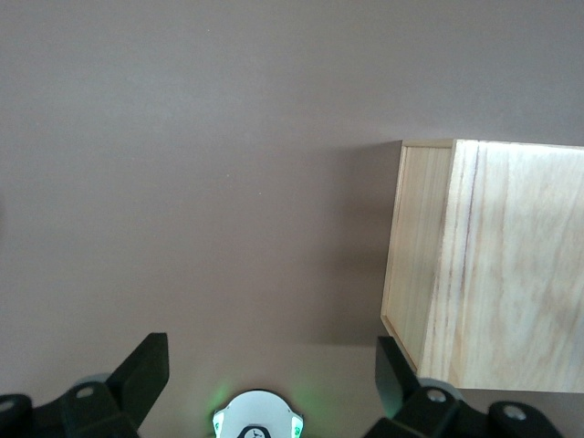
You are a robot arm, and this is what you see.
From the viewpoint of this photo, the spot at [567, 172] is 43.5 cm away.
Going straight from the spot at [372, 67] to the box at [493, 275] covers 39.0 cm.
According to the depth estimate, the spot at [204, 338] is 71.0 cm from the camera.
